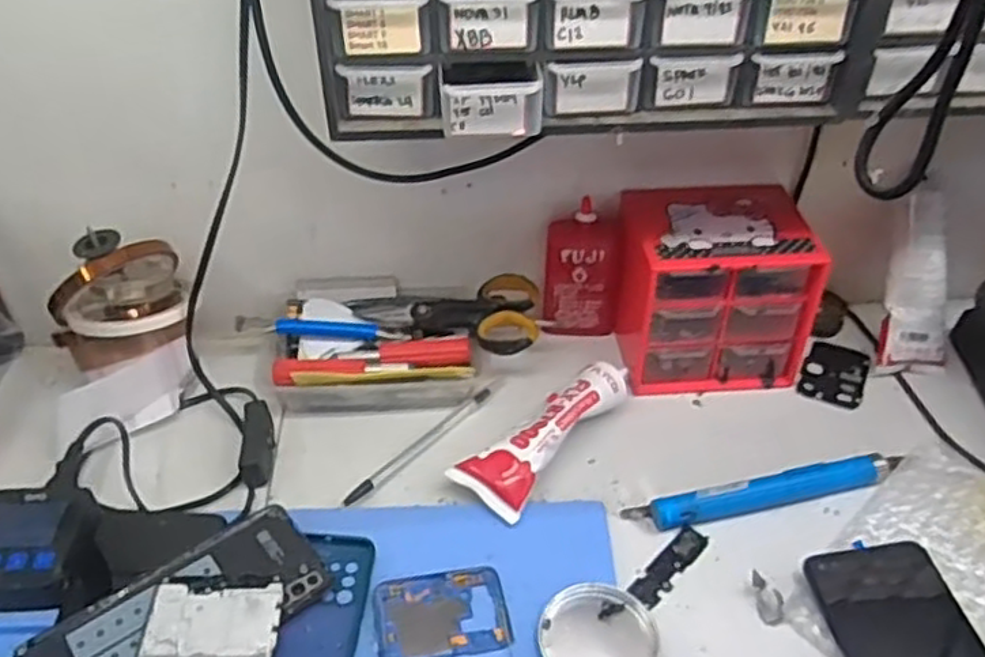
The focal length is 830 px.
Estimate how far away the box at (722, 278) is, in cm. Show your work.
Edges: (618, 272), (831, 272)
Actual span across the view ≈ 16.1 cm
Span in pixels = 831 - 618 = 213 px
Distance from the camera = focal length · actual span / span in pixels = 830 · 16.1 / 213 = 62.7 cm
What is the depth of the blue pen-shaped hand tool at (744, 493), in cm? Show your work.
Edges: (624, 517), (902, 456)
Actual span across the view ≈ 18.5 cm
Span in pixels = √((902 - 624)² + (517 - 456)²) = 285 px
Distance from the camera = focal length · actual span / span in pixels = 830 · 18.5 / 285 = 53.9 cm
